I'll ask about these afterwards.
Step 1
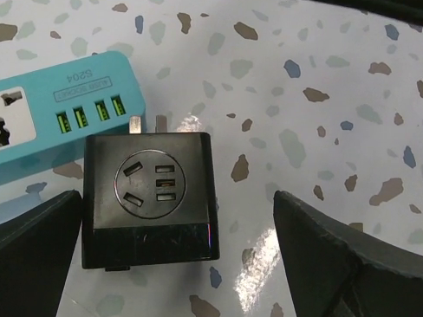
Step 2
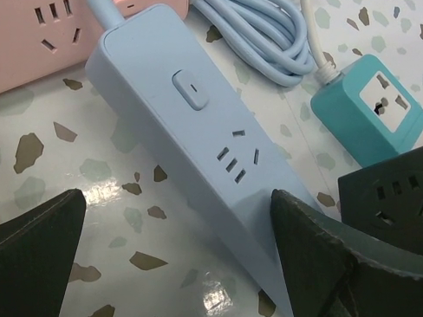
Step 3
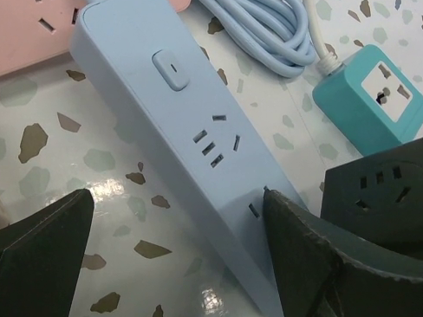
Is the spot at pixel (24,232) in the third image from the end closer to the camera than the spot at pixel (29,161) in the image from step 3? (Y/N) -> Y
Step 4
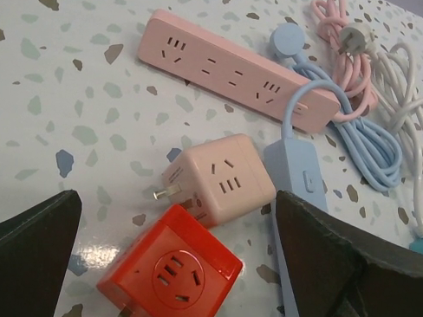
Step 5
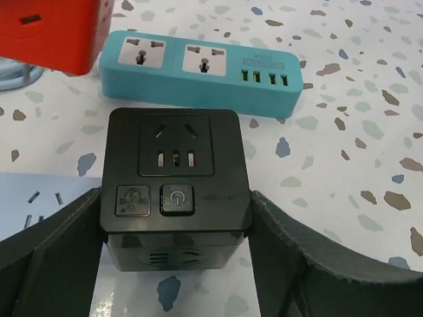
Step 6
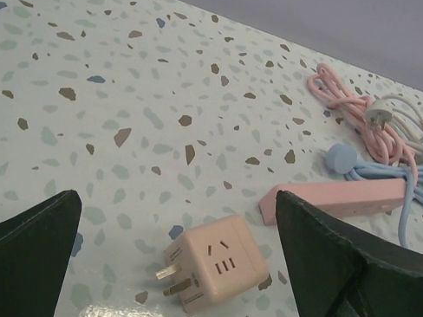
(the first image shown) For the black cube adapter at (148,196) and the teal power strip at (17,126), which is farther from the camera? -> teal power strip
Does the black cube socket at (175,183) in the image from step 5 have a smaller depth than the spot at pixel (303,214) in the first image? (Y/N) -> N
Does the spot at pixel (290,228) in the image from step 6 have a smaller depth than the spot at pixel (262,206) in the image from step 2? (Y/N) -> Y
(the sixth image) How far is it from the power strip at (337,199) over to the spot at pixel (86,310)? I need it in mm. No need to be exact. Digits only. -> 258
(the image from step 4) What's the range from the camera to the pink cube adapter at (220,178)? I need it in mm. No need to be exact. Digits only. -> 230
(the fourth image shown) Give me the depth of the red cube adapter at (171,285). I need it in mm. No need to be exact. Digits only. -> 187
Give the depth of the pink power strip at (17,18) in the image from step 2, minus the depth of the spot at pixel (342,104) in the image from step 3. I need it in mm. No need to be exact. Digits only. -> -92
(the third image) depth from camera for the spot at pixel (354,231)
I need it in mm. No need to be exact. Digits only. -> 122
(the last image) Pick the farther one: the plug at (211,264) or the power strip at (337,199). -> power strip
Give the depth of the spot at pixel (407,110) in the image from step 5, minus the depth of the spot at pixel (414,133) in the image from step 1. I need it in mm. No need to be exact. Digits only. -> 55
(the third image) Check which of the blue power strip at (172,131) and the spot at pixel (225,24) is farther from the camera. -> spot at pixel (225,24)
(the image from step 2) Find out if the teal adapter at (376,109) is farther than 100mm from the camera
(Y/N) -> Y
